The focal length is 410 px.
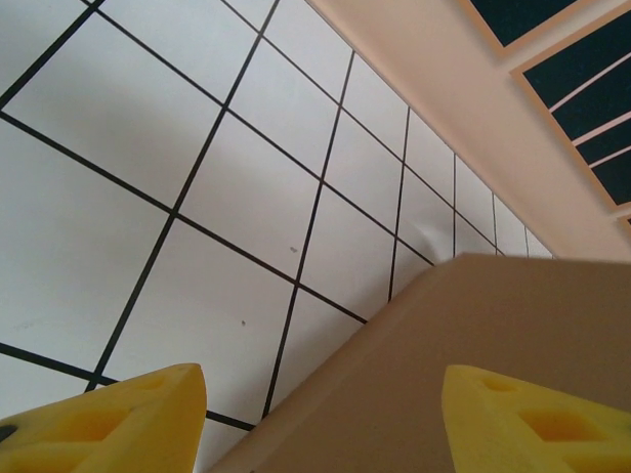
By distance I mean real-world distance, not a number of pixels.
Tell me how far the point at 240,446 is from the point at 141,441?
18.3 centimetres

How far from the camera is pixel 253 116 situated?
1.043 ft

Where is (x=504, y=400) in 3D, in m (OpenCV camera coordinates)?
(0.034, 0.030, 0.073)

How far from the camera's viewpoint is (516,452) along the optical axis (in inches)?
2.42

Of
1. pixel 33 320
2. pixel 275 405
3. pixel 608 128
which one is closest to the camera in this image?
pixel 33 320

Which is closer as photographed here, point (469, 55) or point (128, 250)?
point (128, 250)

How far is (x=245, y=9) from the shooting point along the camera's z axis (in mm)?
352

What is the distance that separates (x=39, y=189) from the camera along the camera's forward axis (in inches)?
7.96

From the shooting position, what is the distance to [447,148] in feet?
1.770

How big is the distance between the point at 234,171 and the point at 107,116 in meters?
0.086

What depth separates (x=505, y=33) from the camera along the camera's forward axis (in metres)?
0.448

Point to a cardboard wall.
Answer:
(504, 327)

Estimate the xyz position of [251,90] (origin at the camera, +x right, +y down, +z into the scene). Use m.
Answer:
(-0.052, -0.118, 0.326)

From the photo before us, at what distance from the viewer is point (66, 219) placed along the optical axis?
0.676 ft

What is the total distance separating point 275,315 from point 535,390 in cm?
21.0

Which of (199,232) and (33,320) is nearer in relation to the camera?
(33,320)

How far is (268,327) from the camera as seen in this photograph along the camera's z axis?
26.7 cm

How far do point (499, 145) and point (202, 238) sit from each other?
0.479m
